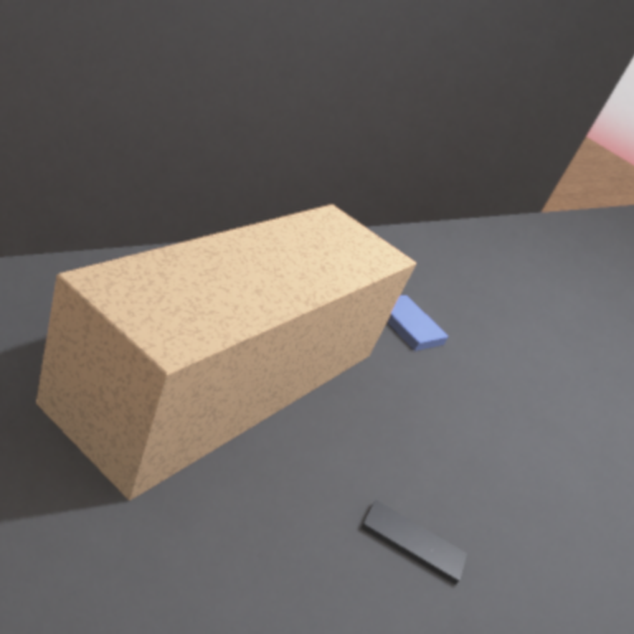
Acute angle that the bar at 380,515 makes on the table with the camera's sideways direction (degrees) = 24
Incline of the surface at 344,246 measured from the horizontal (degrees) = 0
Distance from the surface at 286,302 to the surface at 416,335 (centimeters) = 21.0
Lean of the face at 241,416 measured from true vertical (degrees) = 0
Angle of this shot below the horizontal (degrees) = 33
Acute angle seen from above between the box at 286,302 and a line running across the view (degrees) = 51
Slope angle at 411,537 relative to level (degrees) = 0
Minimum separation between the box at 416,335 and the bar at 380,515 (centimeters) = 18.4
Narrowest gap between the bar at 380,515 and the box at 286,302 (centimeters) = 8.8
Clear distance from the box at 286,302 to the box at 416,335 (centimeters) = 5.0
